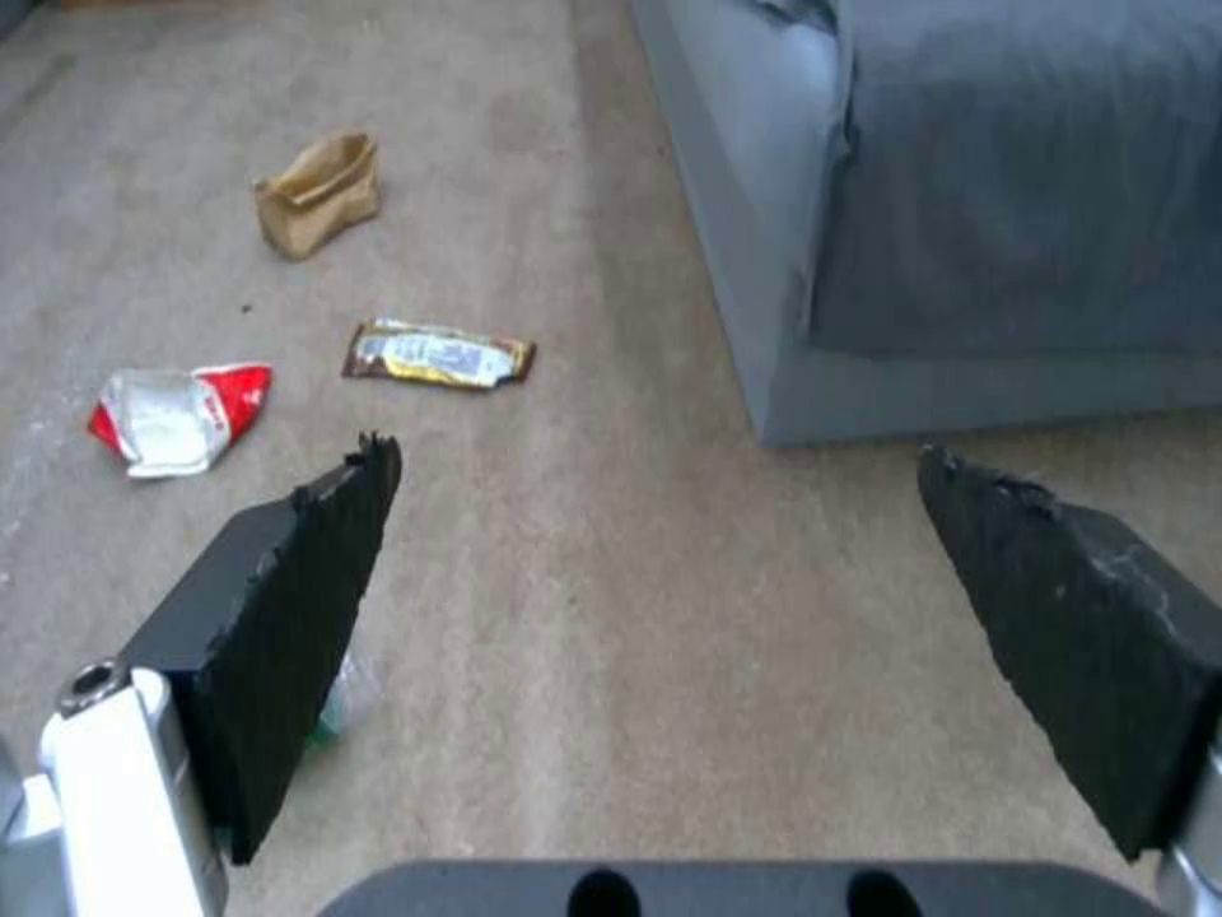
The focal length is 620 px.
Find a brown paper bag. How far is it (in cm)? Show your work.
Position in the image: (325, 192)
Edges: (263, 230), (376, 159)
Size in the image = √((376 - 263)² + (230 - 159)²) = 133 px
Actual size ≈ 16.8 cm
Distance = focal length × actual size / size in the image = 620 × 16.8 / 133 = 78.3 cm
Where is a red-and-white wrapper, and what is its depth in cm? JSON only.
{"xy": [167, 418], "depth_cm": 60.8}
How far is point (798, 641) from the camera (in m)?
0.505
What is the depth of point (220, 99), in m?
1.076
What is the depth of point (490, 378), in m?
0.667
